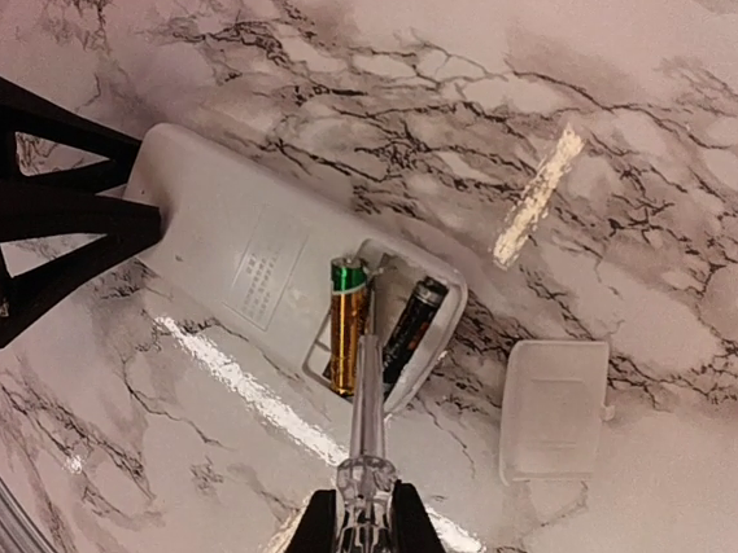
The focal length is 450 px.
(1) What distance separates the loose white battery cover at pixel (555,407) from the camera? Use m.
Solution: ~0.135 m
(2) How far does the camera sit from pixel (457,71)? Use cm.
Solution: ~14.6 cm
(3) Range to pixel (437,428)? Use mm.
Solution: ~146 mm
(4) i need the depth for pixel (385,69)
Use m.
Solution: ~0.152 m
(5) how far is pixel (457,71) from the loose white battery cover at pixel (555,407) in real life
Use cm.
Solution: ~12.0 cm
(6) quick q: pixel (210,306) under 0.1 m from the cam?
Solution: no
